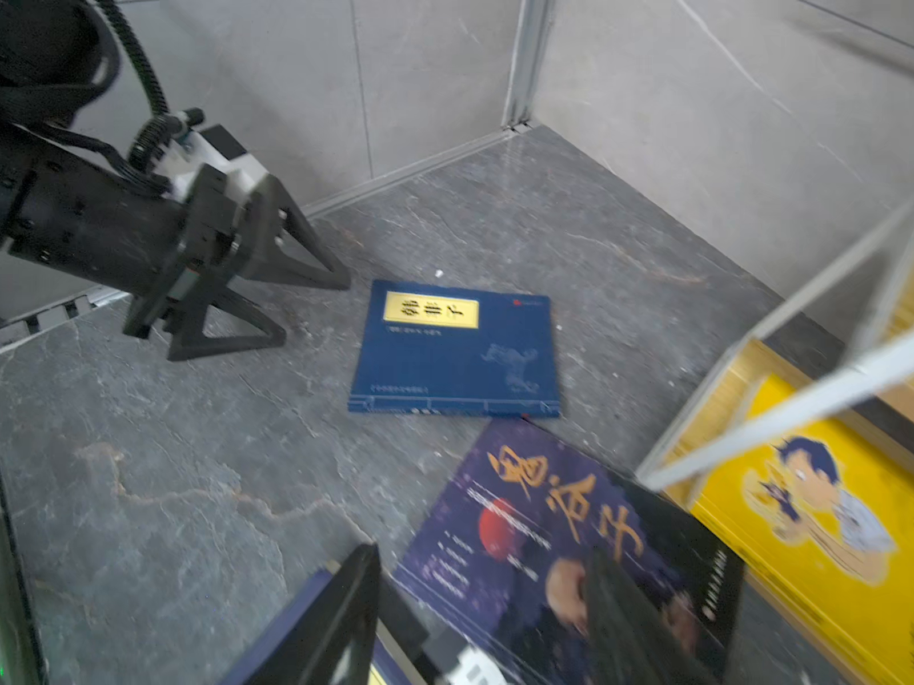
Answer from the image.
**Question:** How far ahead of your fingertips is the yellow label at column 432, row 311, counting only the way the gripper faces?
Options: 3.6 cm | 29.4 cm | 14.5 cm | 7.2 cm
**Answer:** 29.4 cm

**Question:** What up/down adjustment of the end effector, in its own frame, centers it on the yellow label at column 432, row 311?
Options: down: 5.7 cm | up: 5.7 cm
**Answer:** down: 5.7 cm

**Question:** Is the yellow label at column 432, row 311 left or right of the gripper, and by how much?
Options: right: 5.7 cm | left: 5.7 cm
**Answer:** left: 5.7 cm

